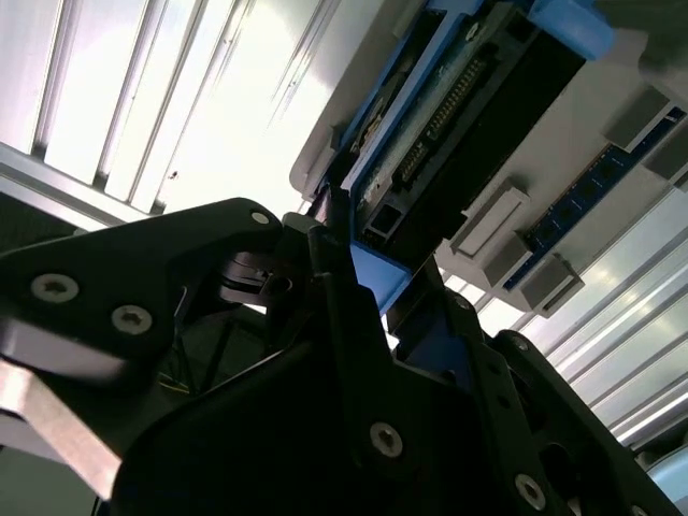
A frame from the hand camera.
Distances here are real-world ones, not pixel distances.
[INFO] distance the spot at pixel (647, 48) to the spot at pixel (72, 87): 283 mm.
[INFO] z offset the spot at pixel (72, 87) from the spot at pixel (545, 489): 183 mm.
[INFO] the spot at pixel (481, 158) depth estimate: 110 mm.
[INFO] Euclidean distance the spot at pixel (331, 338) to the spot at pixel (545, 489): 43 mm.
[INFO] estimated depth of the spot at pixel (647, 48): 119 mm.
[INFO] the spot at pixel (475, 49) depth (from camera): 107 mm.
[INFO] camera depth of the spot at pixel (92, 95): 253 mm.
